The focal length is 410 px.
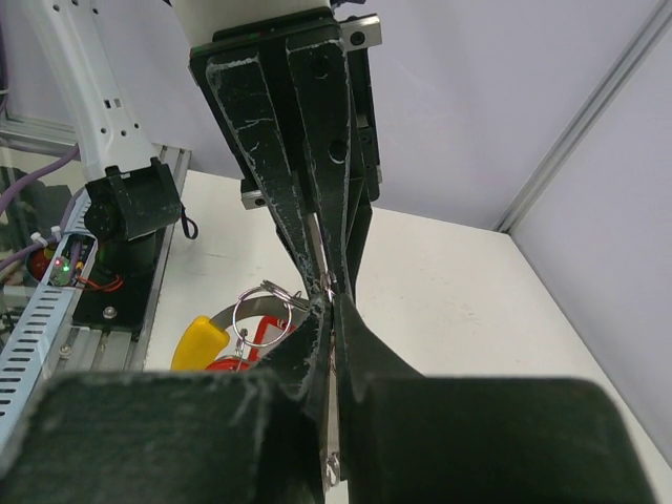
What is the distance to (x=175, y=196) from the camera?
0.450m

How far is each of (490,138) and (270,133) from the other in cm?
76.5

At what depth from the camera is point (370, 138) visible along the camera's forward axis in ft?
0.637

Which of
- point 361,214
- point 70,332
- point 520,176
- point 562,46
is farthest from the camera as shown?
point 520,176

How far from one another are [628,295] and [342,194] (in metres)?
0.716

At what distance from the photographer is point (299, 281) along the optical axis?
1.949 ft

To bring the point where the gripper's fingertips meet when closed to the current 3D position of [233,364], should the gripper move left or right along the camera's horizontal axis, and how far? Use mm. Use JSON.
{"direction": "left", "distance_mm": 39}

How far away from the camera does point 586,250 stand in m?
0.770

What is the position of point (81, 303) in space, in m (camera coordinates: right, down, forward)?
(-0.285, 0.054, 0.450)

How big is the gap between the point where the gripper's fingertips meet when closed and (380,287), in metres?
0.504

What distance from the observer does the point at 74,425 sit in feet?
0.103

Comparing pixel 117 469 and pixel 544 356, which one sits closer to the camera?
pixel 117 469

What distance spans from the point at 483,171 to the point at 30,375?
83.3cm

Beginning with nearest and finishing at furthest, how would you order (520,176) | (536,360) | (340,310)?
(340,310), (536,360), (520,176)

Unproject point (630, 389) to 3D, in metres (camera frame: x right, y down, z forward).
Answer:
(0.477, 0.218, 0.658)

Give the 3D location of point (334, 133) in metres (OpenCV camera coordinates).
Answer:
(-0.001, -0.048, 0.162)

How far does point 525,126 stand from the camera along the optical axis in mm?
814

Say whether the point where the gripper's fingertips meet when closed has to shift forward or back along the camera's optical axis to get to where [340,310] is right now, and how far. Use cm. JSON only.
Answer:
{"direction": "back", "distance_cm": 2.4}

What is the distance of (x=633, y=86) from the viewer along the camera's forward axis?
2.392 ft

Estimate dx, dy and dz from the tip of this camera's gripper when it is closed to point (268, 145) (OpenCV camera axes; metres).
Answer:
(-0.026, -0.061, 0.014)

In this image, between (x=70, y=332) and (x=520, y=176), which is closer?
(x=70, y=332)

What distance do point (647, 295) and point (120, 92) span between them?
79.7 centimetres

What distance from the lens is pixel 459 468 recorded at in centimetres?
3.0

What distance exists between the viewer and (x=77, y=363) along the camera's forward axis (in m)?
0.405

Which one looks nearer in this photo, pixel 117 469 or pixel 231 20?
pixel 117 469

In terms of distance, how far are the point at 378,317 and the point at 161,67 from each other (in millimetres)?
524

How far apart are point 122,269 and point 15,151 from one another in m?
0.357
